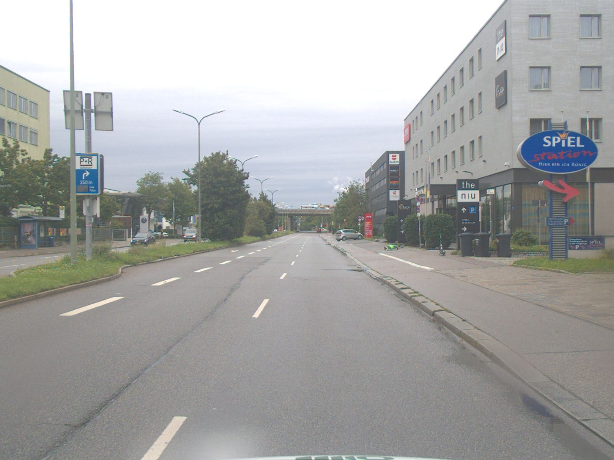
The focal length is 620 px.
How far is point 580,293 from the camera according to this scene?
12465 mm

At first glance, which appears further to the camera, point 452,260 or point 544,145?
point 452,260

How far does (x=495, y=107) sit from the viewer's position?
42.6 m

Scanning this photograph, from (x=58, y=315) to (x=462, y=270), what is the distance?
1360cm

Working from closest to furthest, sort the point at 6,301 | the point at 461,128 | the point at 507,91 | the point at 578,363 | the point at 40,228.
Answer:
the point at 578,363, the point at 6,301, the point at 507,91, the point at 461,128, the point at 40,228

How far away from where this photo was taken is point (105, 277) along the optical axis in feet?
59.1

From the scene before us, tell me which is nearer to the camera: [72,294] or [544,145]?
[72,294]

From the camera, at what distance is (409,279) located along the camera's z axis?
57.7ft

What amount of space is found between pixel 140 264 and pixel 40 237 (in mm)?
34599

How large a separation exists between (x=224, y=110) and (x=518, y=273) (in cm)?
3504

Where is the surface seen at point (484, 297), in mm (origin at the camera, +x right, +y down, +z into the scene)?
(3653, 1323, 12719)

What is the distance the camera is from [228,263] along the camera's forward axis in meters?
28.5

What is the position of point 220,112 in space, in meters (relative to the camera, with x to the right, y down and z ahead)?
(-6.82, -8.87, 48.94)

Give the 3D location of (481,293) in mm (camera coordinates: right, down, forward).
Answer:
(3825, 1318, 13546)

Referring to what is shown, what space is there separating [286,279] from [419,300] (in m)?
7.11

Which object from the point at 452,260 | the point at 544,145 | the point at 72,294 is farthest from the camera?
the point at 452,260

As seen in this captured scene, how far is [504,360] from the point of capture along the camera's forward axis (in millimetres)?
7197

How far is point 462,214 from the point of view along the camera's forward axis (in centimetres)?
3143

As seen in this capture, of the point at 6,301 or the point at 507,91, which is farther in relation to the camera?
the point at 507,91

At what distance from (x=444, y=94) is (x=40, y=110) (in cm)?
5175

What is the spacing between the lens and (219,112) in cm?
4897

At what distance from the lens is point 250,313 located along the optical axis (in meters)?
11.5

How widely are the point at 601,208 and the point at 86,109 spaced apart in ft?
102
